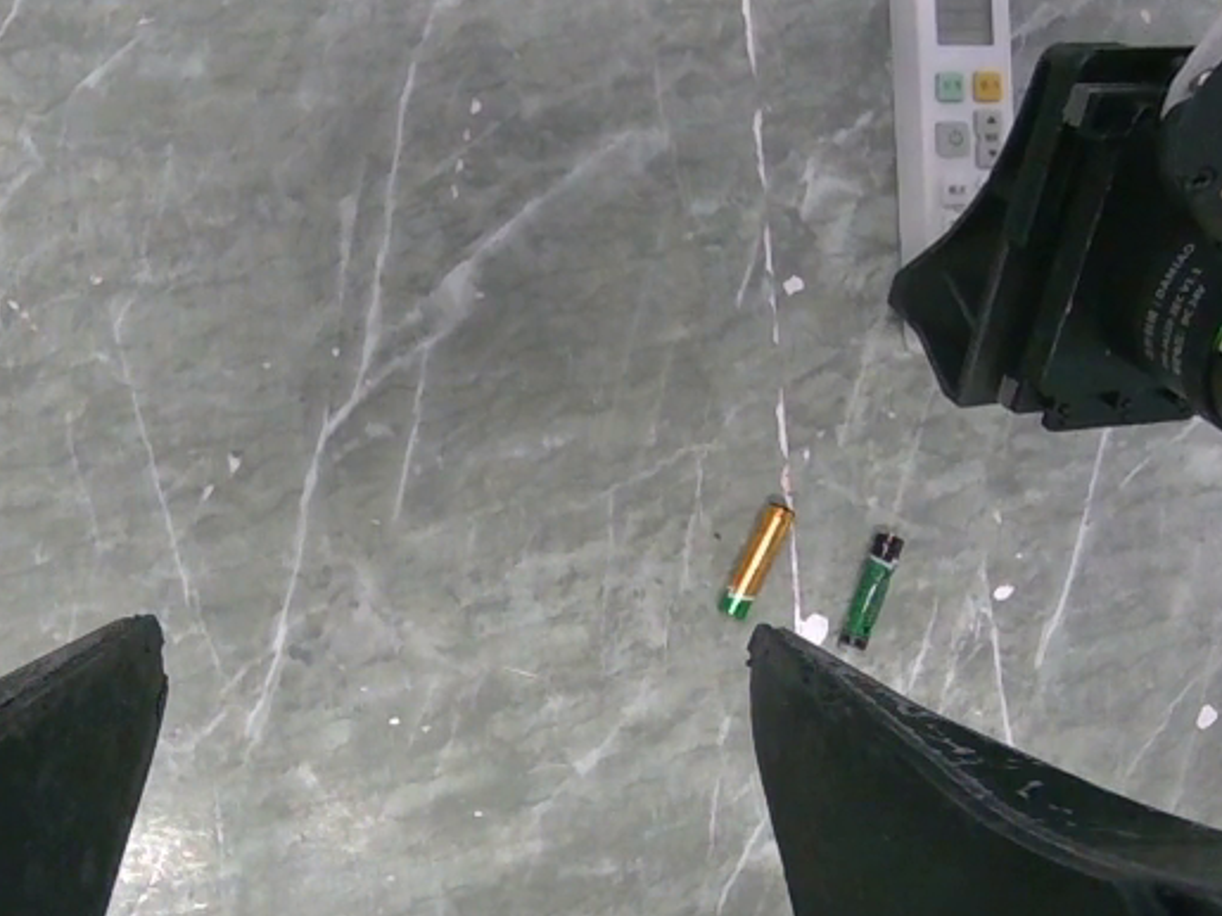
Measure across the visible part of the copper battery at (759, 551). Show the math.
Actual size ≈ 4.4 cm
Edges: (729, 614), (784, 503)
Size in pixels = √((784 − 729)² + (614 − 503)²) = 124 px
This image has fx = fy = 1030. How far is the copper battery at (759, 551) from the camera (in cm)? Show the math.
Distance = focal length × actual size / size in pixels = 1030 × 4.4 / 124 = 36.5 cm
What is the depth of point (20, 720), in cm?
10.4
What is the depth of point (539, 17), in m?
0.35
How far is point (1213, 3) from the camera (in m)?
0.39
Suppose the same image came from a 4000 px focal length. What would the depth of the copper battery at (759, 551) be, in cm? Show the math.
Distance = focal length × actual size / size in pixels = 4000 × 4.4 / 124 = 141.9 cm
